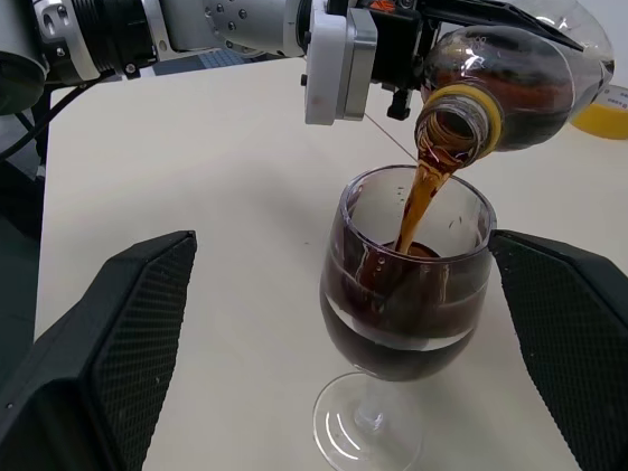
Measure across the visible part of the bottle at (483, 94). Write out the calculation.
Real size: about 5.1 cm
Edge pixels: (423, 73), (563, 123)
Size in the image = sqrt((563 - 423)^2 + (123 - 73)^2) = 149 px
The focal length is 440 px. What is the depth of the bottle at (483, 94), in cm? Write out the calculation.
Distance = focal length * real size / size in the image = 440 * 5.1 / 149 = 15.1 cm
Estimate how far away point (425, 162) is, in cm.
15.8
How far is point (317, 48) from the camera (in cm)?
18.1
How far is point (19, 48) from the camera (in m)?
0.219
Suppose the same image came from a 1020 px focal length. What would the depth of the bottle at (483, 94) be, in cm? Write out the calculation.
Distance = focal length * real size / size in the image = 1020 * 5.1 / 149 = 34.9 cm
